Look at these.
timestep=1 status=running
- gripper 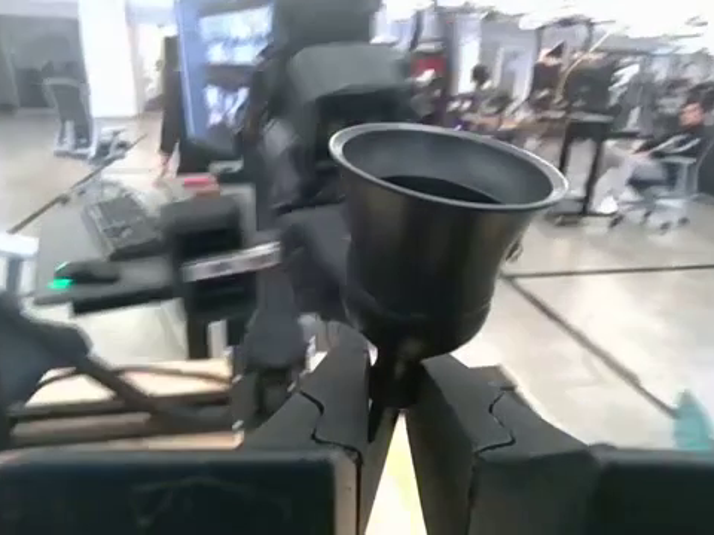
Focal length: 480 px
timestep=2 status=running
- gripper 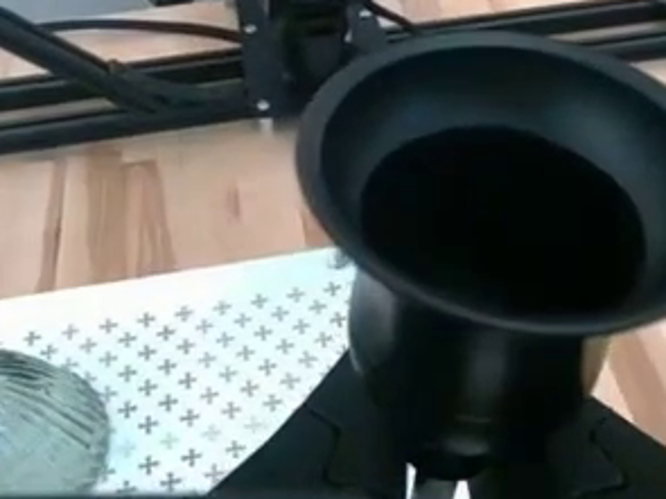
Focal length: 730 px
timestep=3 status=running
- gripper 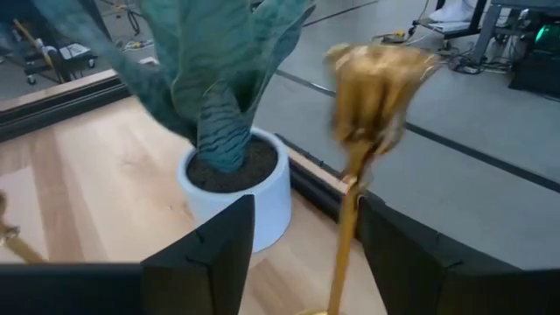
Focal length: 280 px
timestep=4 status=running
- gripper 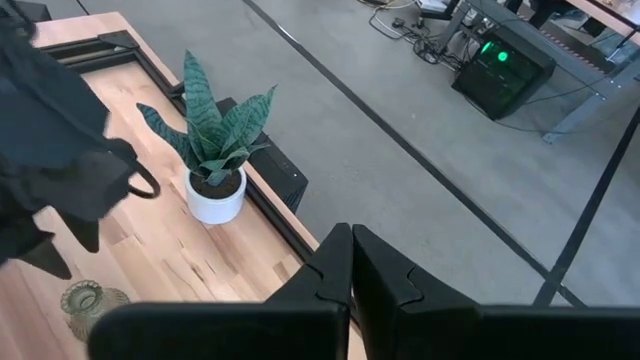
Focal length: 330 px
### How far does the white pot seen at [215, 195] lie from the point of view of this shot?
It's roughly 1.7 feet from the lens.

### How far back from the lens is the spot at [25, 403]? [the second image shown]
Roughly 0.8 feet from the viewpoint.

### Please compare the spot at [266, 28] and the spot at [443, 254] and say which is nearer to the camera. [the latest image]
I'd say the spot at [443, 254].

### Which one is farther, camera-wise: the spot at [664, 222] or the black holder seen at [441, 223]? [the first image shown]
The spot at [664, 222] is more distant.

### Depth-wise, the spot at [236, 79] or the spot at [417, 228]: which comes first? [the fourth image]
The spot at [417, 228] is the nearer one.

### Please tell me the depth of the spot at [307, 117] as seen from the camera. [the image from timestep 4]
It's about 6.7 feet away.

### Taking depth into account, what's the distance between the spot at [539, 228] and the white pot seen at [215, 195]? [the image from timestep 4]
Best guess: 7.2 feet.

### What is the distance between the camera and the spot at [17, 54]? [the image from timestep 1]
It's roughly 16.0 feet from the lens.

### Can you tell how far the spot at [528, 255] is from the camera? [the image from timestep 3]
Depth: 3.7 feet.

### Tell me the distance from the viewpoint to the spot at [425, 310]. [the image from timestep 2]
0.2 feet, roughly.

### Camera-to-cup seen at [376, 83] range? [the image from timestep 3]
About 0.3 feet from the camera.

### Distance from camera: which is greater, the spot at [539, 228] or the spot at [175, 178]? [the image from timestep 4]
The spot at [539, 228] is the farther one.

